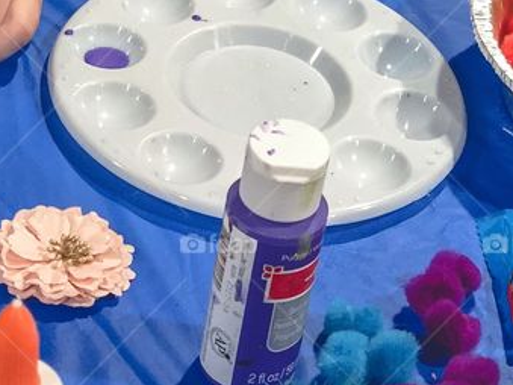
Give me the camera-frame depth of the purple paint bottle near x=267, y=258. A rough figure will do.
26 inches
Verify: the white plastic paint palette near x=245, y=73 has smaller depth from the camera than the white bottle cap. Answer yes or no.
No
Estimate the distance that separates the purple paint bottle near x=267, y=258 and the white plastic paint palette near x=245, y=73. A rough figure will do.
7 inches
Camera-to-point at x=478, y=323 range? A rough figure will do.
28 inches
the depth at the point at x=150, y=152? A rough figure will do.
30 inches
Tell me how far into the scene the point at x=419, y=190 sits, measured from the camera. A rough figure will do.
30 inches
